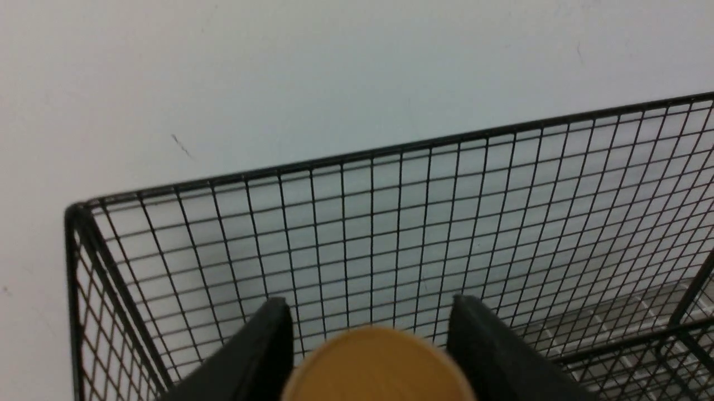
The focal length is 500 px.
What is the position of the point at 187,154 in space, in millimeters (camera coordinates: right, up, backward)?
(-87, 26, -255)

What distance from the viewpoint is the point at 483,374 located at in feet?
0.296

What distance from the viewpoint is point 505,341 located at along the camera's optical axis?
92mm

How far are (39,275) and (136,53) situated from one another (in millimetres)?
139

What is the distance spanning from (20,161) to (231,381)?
0.212 metres

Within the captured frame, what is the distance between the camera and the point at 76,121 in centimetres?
23.0

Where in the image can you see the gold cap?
[379, 367]

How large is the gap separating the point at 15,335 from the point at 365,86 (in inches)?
9.66

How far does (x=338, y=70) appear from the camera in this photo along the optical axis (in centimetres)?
25.2

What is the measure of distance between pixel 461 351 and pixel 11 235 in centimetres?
24.8

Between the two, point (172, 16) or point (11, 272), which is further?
point (11, 272)

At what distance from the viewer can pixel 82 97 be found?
22.5 centimetres

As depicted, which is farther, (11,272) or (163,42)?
(11,272)

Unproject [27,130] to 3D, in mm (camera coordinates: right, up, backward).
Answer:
(-148, 34, -226)

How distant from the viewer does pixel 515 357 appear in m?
0.086

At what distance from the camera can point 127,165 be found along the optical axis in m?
0.249

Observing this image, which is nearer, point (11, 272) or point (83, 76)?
point (83, 76)

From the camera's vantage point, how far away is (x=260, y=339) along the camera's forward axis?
0.092 metres
